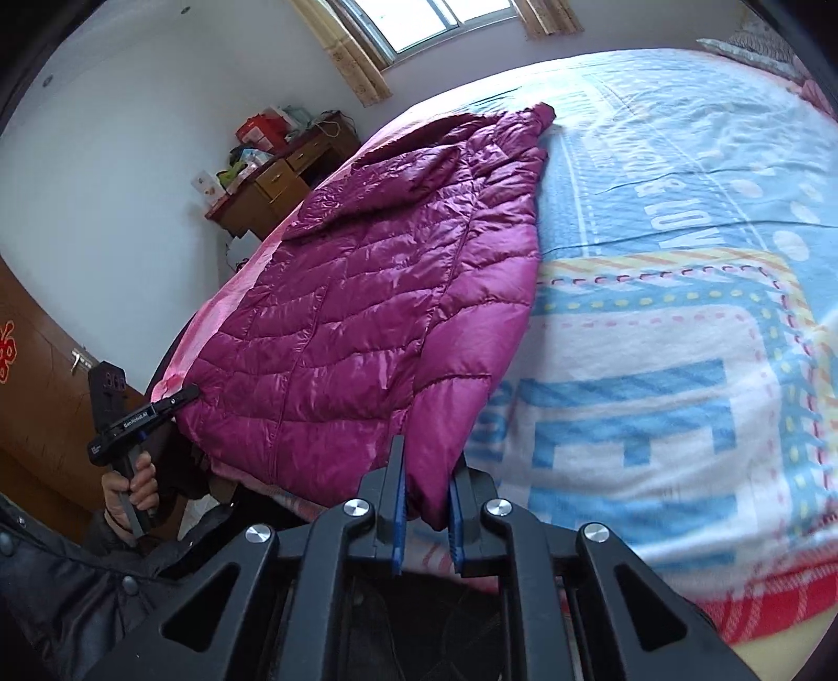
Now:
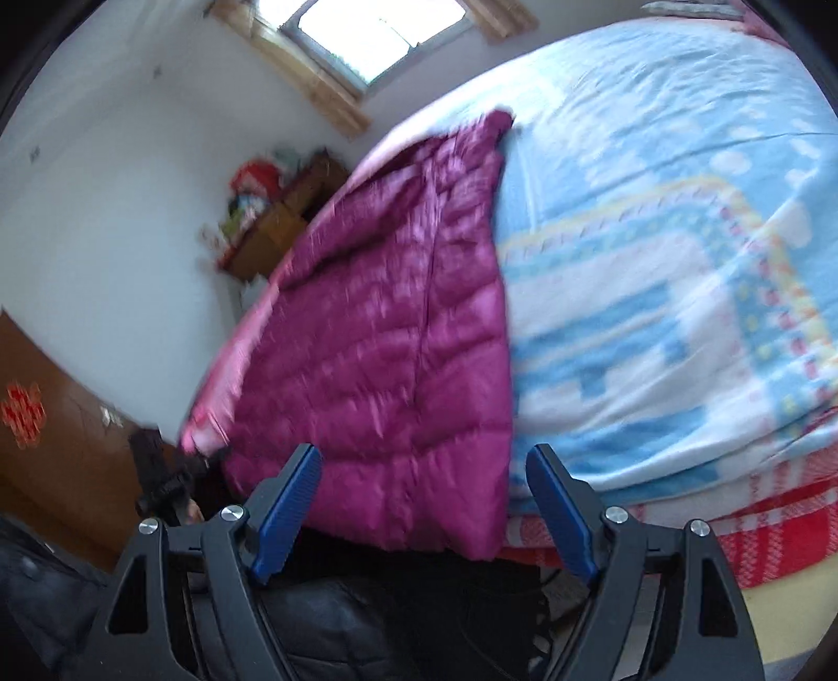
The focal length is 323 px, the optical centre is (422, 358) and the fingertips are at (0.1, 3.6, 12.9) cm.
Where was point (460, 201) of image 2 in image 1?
[501, 185]
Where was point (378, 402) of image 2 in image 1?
[388, 359]
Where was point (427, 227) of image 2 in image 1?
[463, 202]
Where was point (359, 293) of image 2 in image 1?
[379, 253]
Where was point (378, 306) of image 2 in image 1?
[402, 269]
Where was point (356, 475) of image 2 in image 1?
[353, 434]
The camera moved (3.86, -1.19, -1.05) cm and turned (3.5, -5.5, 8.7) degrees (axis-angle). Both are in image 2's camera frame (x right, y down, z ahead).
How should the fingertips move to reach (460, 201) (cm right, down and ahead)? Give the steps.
Match in image 1: (501, 185)
Lens distortion: too large to triangulate
Depth ~ 27.6 cm
Right of the camera ~ 3.6 cm
Down from the camera ~ -14.7 cm
Offset = (right, down, depth) - fingertips = (3.6, -14.7, 27.6) - (0.1, 3.6, 12.9) = (3.5, -18.3, 14.7) cm
Between the fingers? no
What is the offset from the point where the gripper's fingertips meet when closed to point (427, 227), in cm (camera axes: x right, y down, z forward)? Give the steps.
Match in image 1: (463, 202)
Lens distortion: small
Corrected for the turn = (463, 202) rotated by (-3.5, 5.5, -8.7) degrees = (471, 217)
Disparity in x = 471 - 427 = 44 px
Pixels from centre = 471 - 422 = 49 px
Depth = (focal length * move right - pixels from centre * move ahead) / disparity = (323 * 3.86 - 49 * (-1.05)) / 44 = (1246.78 - (-51.45)) / 44 = 1298.23 / 44 = 29.5 cm
Right of the camera ~ 0.5 cm
Down from the camera ~ -12.7 cm
Offset = (right, down, depth) - fingertips = (0.5, -12.7, 29.5) - (0.1, 3.6, 12.9) = (0.4, -16.3, 16.6) cm
Between the fingers? no
